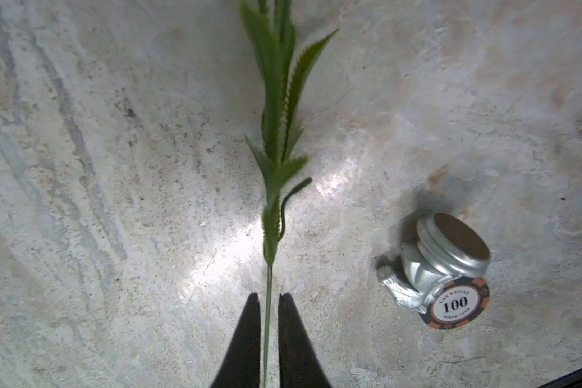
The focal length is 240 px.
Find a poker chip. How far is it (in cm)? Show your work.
Pixel: (462, 301)
Opposite edges: (437, 328), (481, 278)
Apparent size = sqrt((481 - 437)^2 + (328 - 278)^2) = 67 px
Real size ≈ 3.9 cm
Depth = focal length * real size / apparent size = 240 * 3.9 / 67 = 14.0 cm
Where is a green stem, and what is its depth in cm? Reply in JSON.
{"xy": [267, 304], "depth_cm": 13.8}
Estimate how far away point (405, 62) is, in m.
0.099
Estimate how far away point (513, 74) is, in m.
0.102
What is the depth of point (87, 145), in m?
0.105
